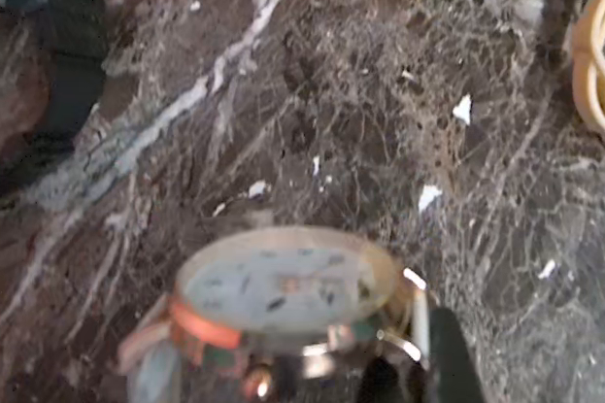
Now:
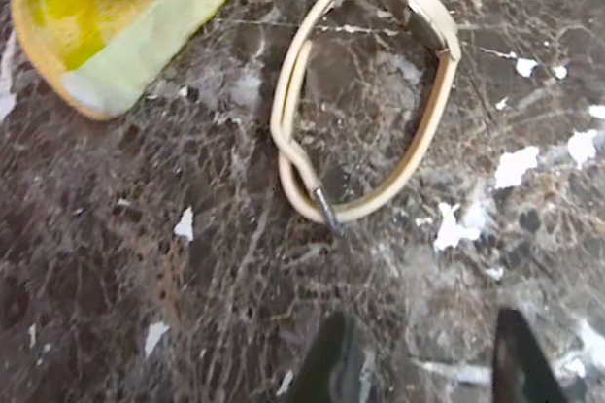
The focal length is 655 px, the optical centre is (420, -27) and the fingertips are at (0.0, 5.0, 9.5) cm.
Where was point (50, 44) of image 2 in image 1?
out of view
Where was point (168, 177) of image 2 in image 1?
[450, 64]
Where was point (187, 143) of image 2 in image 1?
[470, 40]
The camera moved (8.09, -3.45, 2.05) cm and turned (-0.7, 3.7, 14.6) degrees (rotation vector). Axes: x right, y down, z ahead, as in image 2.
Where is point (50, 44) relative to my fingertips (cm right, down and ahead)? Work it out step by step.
Match in image 1: out of view, so can't triangulate
Depth by eye ≈ 20.2 cm
Right of the camera = (x − centre x) × depth / focal length = (50 − 420) × 20.2 / 655 = -11.4 cm
Down from the camera = (y − centre y) × depth / focal length = (44 − (-27)) × 20.2 / 655 = 2.2 cm
From the fingertips = (right, down, depth) − fingertips = (-11.4, 2.2, 20.2) − (0.0, 5.0, 9.5) = (-11.4, -2.8, 10.7) cm
Would the fingertips close on that exact spot? no
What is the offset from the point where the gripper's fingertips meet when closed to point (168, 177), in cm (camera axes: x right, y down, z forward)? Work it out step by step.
Match in image 1: (450, 64)
Lens distortion: small
With the camera's turn undone = (450, 64) rotated by (0.7, -3.7, -14.6) degrees = (429, 51)
Disparity in x = 429 − 168 = 261 px
Pixels from centre = 429 − 420 = 9 px
Depth = (focal length × move right − pixels from centre × move ahead) / disparity = (655 × 8.09 − 9 × 2.05) / 261 = (5298.95 − 18.45) / 261 = 5280.5 / 261 = 20.2 cm
Right of the camera ≈ -7.8 cm
Down from the camera ≈ 5.9 cm
From the fingertips = (right, down, depth) − fingertips = (-7.8, 5.9, 20.2) − (0.0, 5.0, 9.5) = (-7.8, 0.9, 10.7) cm
Would the fingertips close on that exact spot? no
